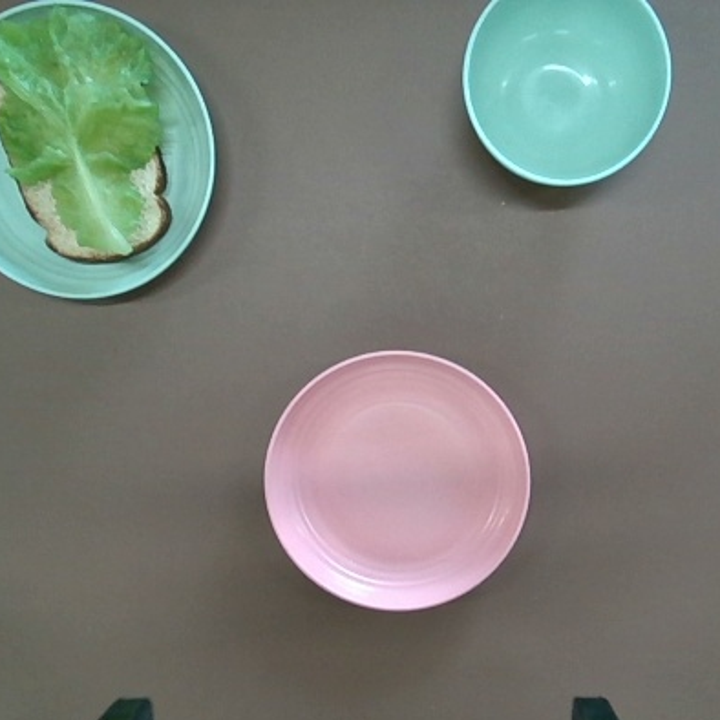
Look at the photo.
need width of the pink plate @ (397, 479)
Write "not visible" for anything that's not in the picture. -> Somewhere near 0.196 m.
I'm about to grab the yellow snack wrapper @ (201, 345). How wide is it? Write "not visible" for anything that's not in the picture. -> not visible
